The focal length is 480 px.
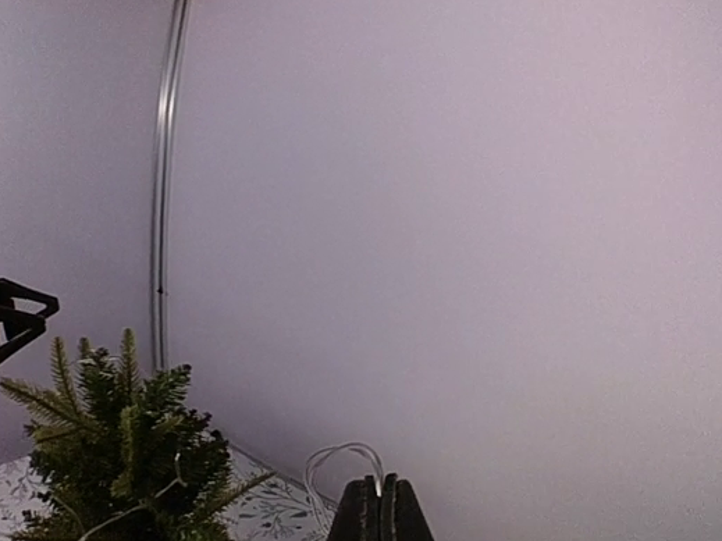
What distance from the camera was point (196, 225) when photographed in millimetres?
922

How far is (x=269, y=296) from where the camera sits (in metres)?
0.83

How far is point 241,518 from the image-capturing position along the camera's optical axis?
71.4cm

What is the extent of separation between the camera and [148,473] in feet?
1.18

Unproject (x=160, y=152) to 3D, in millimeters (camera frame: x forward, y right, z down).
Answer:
(940, -433, -252)

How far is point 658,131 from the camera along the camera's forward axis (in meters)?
0.46

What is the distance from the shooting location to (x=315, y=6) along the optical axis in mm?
695

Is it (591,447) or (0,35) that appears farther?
(0,35)

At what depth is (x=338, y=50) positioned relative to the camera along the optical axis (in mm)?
682

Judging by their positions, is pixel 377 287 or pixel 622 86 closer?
pixel 622 86

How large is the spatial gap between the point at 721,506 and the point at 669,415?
0.546ft

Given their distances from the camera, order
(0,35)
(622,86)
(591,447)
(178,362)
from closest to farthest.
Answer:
(622,86)
(591,447)
(0,35)
(178,362)

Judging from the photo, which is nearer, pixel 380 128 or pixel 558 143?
pixel 558 143

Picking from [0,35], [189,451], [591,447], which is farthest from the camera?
[0,35]

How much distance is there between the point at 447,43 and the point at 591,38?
196mm

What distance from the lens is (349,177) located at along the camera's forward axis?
2.302 ft

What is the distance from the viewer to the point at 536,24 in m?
0.51

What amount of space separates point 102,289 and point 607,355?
0.93 meters

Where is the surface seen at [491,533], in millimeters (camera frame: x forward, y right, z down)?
(644, 200, 411)

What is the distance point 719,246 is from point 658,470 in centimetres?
29.7

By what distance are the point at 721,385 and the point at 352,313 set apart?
1.757ft

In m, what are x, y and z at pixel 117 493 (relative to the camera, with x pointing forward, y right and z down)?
(0.300, -0.184, 0.169)

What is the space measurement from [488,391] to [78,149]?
84.6cm
